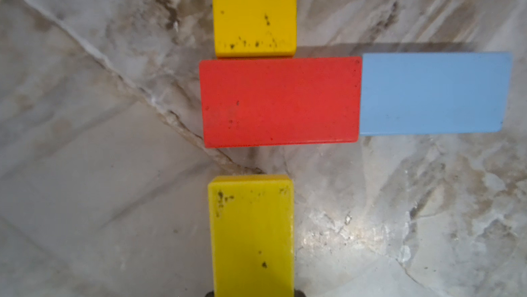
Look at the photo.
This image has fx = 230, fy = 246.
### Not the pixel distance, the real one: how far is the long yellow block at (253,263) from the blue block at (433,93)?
9.1 cm

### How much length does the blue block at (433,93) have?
6.0 cm

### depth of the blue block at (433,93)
8.7 cm

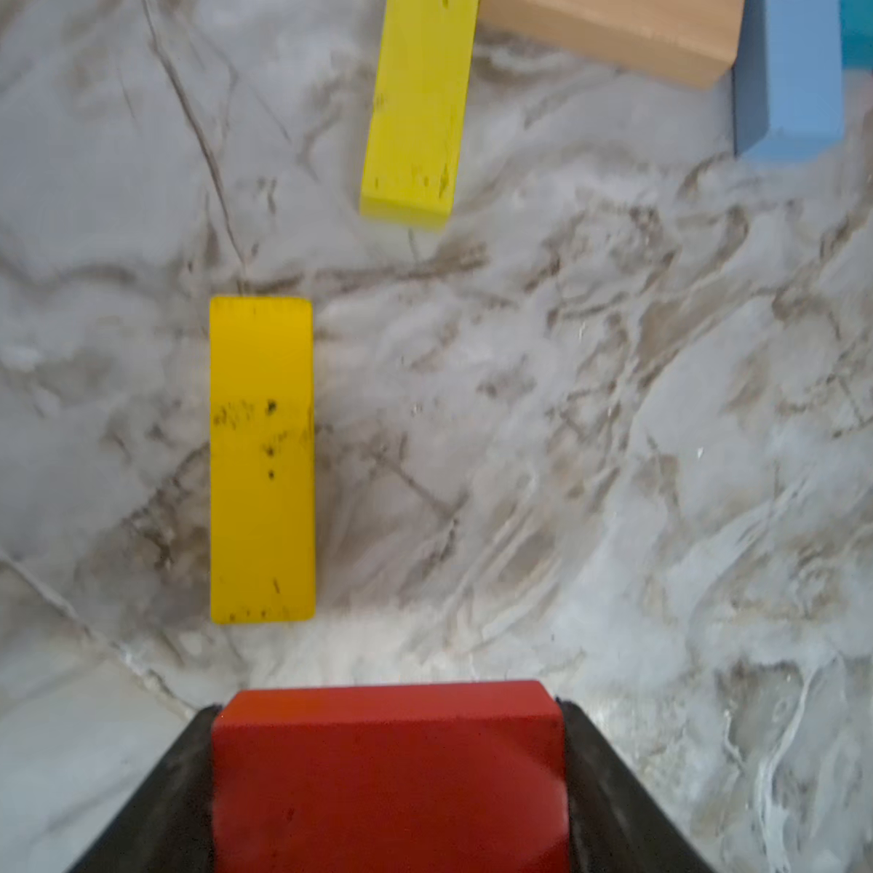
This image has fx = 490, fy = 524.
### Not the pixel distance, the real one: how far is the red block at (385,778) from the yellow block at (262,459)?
8.8 cm

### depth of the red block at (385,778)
7.9 cm

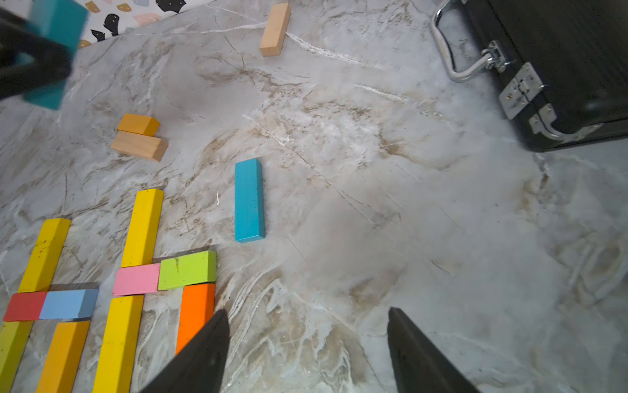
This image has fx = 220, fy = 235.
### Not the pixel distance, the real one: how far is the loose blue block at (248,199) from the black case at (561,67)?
28.9 cm

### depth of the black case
16.9 cm

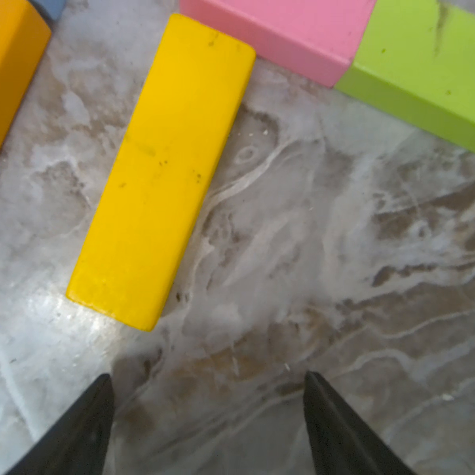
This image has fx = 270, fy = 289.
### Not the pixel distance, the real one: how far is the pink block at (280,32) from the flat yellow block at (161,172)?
5.6 cm

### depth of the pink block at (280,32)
8.4 cm

